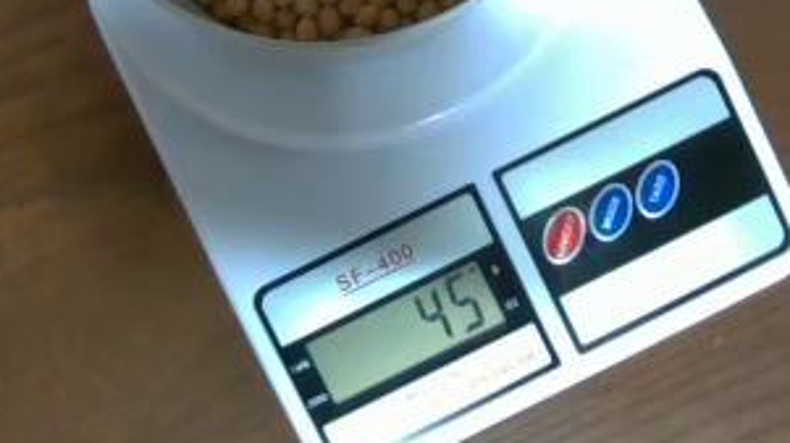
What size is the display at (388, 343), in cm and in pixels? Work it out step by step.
Actual size ≈ 5.2 cm
Edge pixels: (322, 377), (493, 291)
Size in the image = sqrt((493 - 322)^2 + (377 - 291)^2) = 191 px
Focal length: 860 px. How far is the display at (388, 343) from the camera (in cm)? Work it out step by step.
Depth = focal length * actual size / size in the image = 860 * 5.2 / 191 = 23.4 cm
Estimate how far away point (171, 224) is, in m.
0.254
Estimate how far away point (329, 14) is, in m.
0.205
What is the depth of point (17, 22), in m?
0.260
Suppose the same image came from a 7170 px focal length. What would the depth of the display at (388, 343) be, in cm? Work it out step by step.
Depth = focal length * actual size / size in the image = 7170 * 5.2 / 191 = 195.2 cm
